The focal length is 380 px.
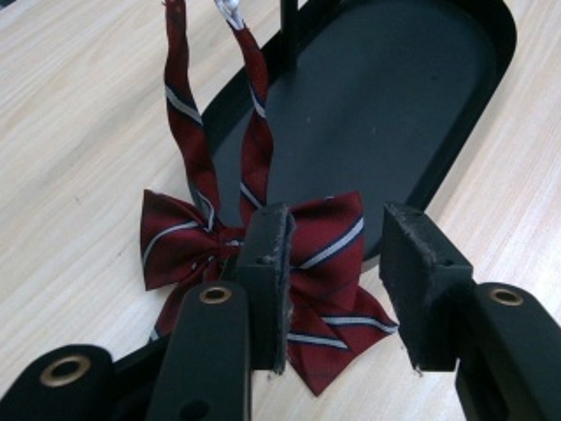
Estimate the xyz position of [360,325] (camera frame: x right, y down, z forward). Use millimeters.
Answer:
(43, 62, 202)

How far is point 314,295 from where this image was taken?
188 millimetres

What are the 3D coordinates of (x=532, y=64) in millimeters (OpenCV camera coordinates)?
(207, -121, 299)

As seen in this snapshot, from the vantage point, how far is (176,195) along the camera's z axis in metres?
0.261

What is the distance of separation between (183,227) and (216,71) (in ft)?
0.507

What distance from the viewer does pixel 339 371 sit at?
0.205 metres

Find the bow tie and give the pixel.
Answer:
[326,249]

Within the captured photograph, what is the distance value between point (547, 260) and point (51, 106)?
0.368 metres

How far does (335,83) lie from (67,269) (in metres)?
0.226

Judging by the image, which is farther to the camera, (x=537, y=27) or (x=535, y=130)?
(x=537, y=27)

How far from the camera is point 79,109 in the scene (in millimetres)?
297

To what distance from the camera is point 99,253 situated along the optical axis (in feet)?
0.808

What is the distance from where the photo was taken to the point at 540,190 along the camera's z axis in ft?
0.823

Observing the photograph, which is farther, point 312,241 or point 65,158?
point 65,158

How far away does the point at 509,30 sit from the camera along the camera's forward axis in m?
0.290

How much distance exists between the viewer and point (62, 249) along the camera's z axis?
249mm

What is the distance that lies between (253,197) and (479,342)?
0.134 meters

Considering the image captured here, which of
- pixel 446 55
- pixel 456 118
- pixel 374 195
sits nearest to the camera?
pixel 374 195
